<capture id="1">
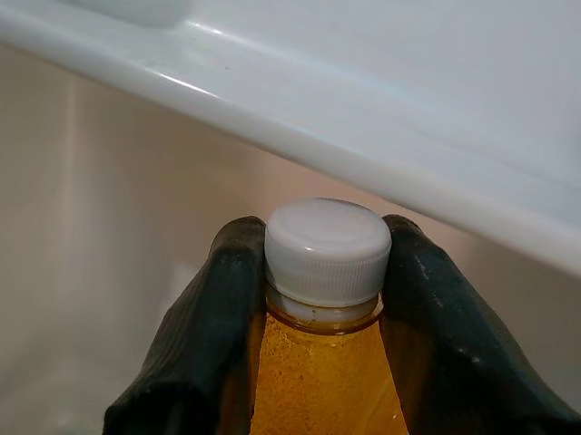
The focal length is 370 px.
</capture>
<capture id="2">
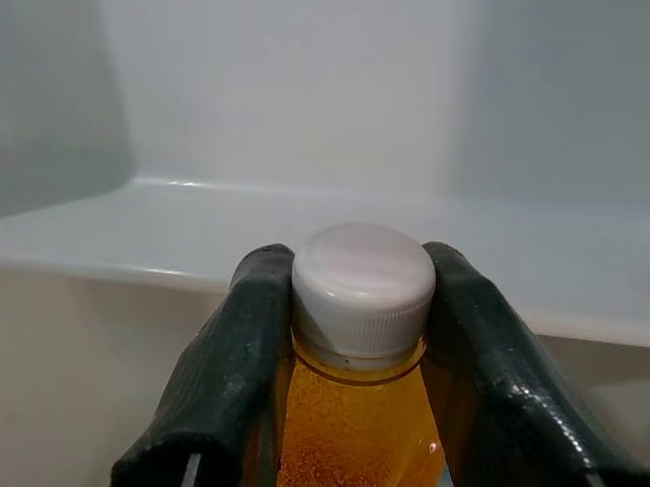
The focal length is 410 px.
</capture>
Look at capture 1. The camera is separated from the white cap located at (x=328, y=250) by 2.8 inches.
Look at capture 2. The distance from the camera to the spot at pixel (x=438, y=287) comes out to 3.1 inches.
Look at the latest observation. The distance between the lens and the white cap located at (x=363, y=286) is 2.8 inches.
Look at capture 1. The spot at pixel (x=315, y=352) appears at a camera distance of 3.1 inches.
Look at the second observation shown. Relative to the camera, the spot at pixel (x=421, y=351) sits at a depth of 3.3 inches.
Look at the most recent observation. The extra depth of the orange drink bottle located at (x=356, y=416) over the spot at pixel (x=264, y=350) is 1.0 inches.
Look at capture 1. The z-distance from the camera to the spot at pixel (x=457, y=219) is 2.9 inches.
